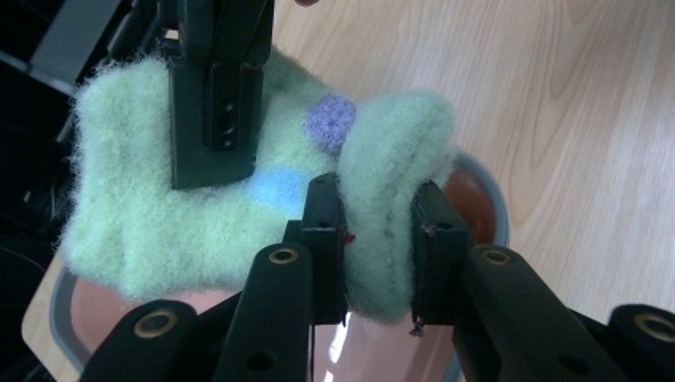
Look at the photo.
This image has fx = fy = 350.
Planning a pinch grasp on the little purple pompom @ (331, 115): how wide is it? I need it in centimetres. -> 1.2 centimeters
